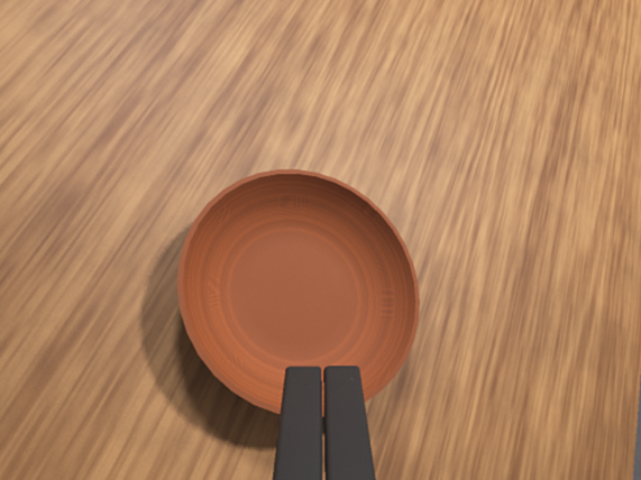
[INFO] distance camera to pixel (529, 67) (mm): 492
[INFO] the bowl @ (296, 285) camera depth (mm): 319
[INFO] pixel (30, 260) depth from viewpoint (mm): 272
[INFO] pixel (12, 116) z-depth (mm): 296
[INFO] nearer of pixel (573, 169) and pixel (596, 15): pixel (573, 169)
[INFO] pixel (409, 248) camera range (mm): 366
